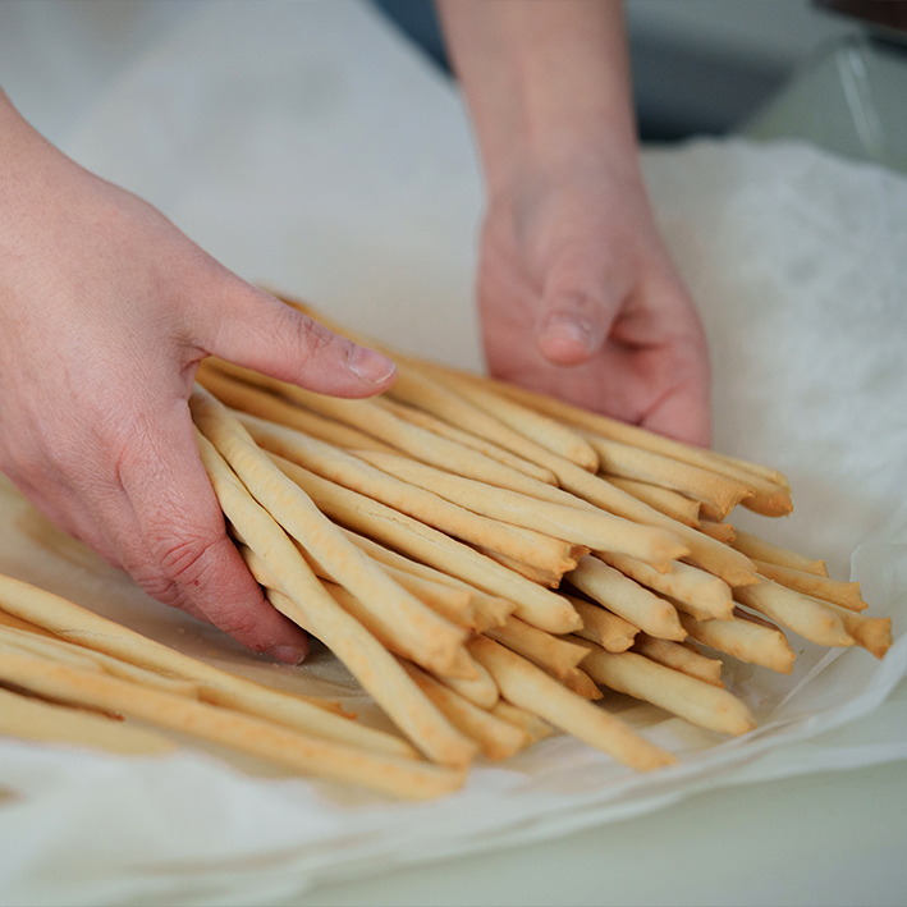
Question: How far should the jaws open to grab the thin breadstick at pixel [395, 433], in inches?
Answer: 0.4in

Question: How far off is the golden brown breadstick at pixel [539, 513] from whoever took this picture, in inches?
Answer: 16.2in

